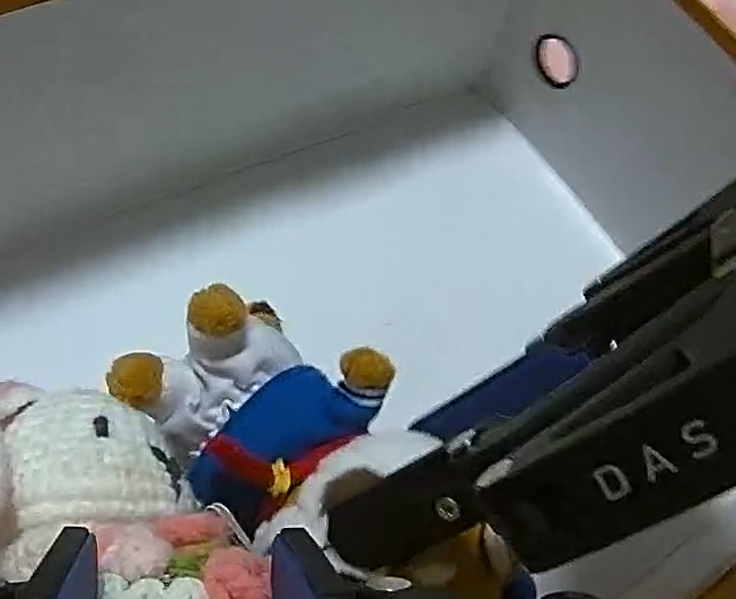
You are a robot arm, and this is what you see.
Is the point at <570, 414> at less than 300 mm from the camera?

yes

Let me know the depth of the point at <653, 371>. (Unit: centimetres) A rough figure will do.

Roughly 13 cm from the viewpoint.

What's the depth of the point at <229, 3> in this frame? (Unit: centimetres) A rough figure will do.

Close to 25 cm.

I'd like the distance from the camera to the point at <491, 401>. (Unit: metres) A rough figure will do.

Estimated at 0.22 m.

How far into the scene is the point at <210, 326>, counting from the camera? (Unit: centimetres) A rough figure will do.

Roughly 22 cm.

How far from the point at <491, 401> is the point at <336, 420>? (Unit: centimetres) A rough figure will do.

roughly 4 cm

